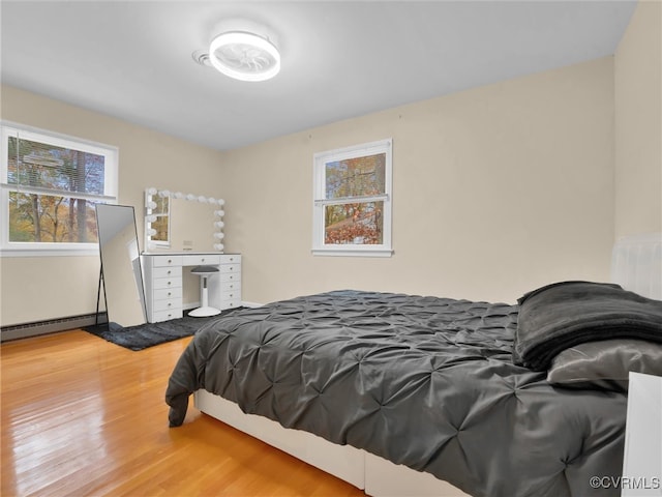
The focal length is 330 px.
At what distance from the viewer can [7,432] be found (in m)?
1.71

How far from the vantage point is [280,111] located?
12.3 feet

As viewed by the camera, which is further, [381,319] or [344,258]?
[344,258]

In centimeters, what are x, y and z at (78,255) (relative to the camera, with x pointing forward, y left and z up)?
(374, 291, -8)

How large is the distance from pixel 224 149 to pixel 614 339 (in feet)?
17.7

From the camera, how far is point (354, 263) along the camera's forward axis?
3986 mm

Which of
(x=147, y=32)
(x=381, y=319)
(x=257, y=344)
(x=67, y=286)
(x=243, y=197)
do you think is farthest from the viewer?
(x=243, y=197)

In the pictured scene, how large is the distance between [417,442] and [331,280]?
315 centimetres

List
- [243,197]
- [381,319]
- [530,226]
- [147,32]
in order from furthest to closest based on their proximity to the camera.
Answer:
[243,197] → [530,226] → [147,32] → [381,319]

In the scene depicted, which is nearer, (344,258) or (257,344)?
(257,344)

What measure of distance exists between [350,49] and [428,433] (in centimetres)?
267

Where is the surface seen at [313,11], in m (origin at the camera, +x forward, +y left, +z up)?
(2.18, 0.11, 1.58)

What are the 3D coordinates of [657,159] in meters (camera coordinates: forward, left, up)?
(1.81, -1.82, 0.49)

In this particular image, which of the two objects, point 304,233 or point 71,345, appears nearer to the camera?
point 71,345

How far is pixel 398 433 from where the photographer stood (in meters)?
1.07

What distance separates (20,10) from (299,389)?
306cm

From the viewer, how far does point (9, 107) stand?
10.6 ft

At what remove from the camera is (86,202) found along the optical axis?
151 inches

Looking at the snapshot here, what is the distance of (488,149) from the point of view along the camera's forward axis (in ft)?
10.2

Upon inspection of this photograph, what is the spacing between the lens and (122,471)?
4.67 ft

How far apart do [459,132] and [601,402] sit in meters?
2.94

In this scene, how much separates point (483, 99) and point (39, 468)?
13.3ft

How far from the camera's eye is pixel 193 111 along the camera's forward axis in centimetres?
378
